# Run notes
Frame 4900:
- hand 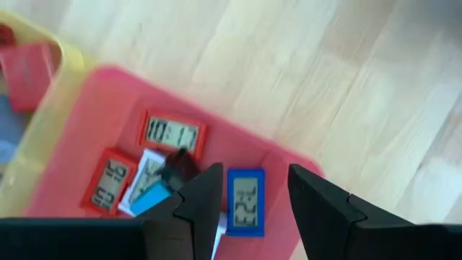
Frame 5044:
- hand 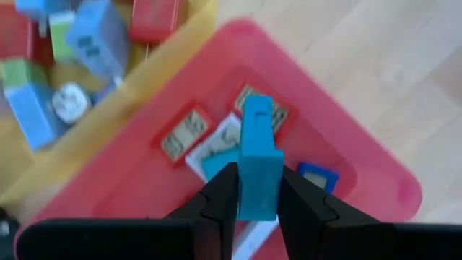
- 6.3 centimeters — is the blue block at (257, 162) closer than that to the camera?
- No
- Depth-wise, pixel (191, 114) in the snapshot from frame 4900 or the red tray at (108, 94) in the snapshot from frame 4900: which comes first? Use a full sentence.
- Between pixel (191, 114) in the snapshot from frame 4900 and the red tray at (108, 94) in the snapshot from frame 4900, the lens is nearest to the red tray at (108, 94) in the snapshot from frame 4900.
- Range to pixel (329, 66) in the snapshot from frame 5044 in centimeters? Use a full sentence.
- In camera coordinates, pixel (329, 66) in the snapshot from frame 5044 has a depth of 22.8 centimeters.
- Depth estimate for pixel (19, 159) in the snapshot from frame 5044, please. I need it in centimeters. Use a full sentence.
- Looking through the camera, pixel (19, 159) in the snapshot from frame 5044 is about 24.6 centimeters away.
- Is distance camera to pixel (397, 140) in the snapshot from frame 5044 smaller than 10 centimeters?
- No
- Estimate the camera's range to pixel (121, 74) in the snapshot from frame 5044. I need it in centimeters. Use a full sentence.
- In camera coordinates, pixel (121, 74) in the snapshot from frame 5044 has a depth of 21.1 centimeters.
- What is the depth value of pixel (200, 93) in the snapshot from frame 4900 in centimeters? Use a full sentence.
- Relative to the camera, pixel (200, 93) in the snapshot from frame 4900 sits at a depth of 22.6 centimeters.
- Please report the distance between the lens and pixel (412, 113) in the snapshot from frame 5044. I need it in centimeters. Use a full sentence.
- The depth at pixel (412, 113) in the snapshot from frame 5044 is 22.1 centimeters.
